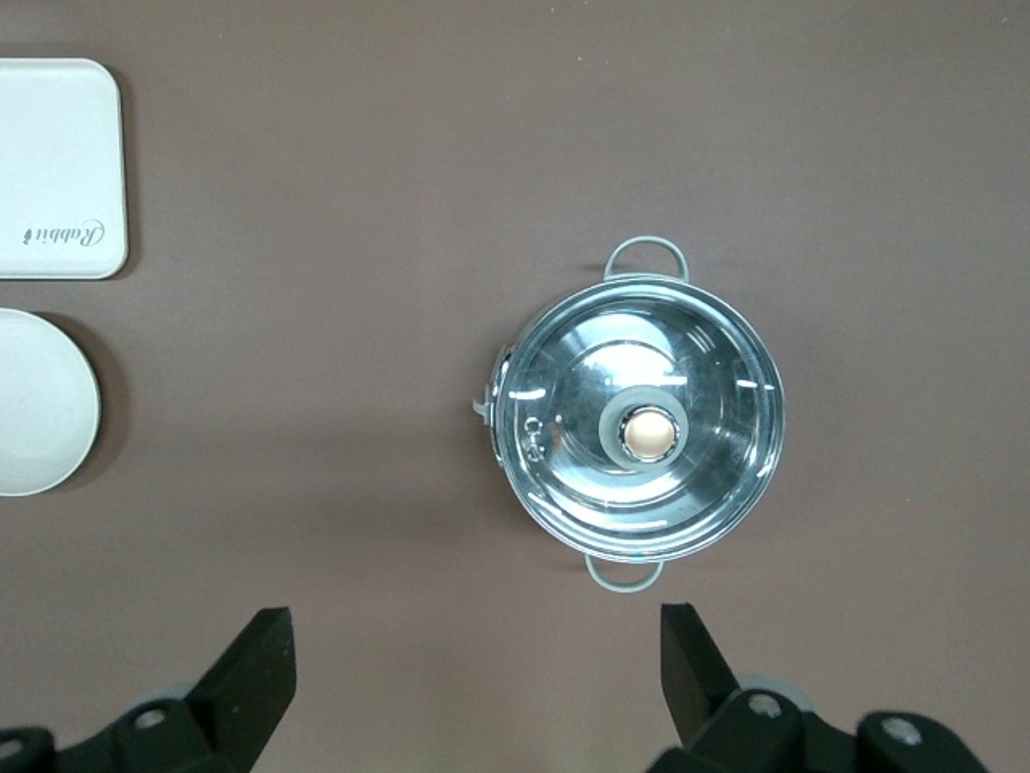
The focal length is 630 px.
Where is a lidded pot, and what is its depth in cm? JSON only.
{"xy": [639, 417], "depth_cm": 47.1}
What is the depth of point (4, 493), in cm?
66.7
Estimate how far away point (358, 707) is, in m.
0.692
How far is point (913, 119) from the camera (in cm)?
61.7
